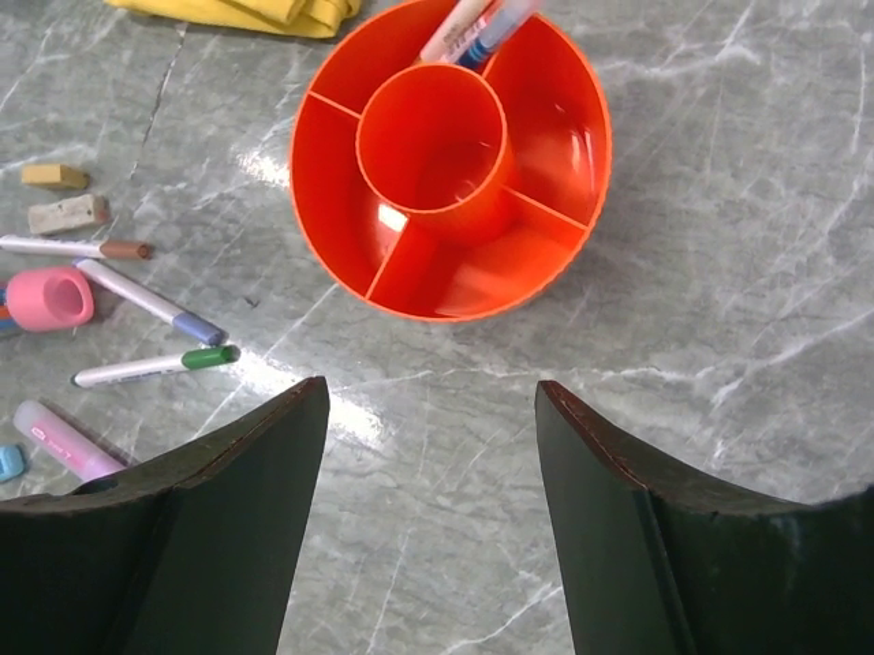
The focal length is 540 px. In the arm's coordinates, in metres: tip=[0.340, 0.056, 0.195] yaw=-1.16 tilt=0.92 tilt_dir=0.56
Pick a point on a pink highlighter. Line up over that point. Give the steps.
Pink highlighter: at (34, 419)
Going straight down, the gripper lands at: (500, 364)
Gap right in the image ≈ -0.330 m
Gap up in the image ≈ -0.043 m
Image right, in the arm's axes = (cos(yaw), sin(yaw)) = (cos(-1.16), sin(-1.16)) = (0.399, -0.917)
Image up, in the arm's axes = (-sin(yaw), cos(yaw)) = (0.917, 0.399)
Move = gap right × image right + gap up × image up = -0.330 × (0.399, -0.917) + (-0.043) × (0.917, 0.399) = (-0.171, 0.285) m
New position = tip + move = (0.340, 0.056) + (-0.171, 0.285) = (0.169, 0.341) m
Distance to move = √((-0.171)² + 0.285²) = 0.332 m
Lined up before the move (within 0.02 m)? 0.332 ≥ 0.02, so no
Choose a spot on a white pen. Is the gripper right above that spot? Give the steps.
White pen: at (14, 244)
Going straight down, the gripper lands at: (500, 364)
Gap right in the image ≈ -0.352 m
Gap up in the image ≈ 0.083 m
Image right, in the arm's axes = (cos(yaw), sin(yaw)) = (cos(-1.16), sin(-1.16)) = (0.399, -0.917)
Image up, in the arm's axes = (-sin(yaw), cos(yaw)) = (0.917, 0.399)
Move = gap right × image right + gap up × image up = -0.352 × (0.399, -0.917) + 0.083 × (0.917, 0.399) = (-0.064, 0.356) m
New position = tip + move = (0.340, 0.056) + (-0.064, 0.356) = (0.276, 0.412) m
Distance to move = √((-0.064)² + 0.356²) = 0.362 m
Lined up (within 0.02 m)? 0.362 ≥ 0.02, so no
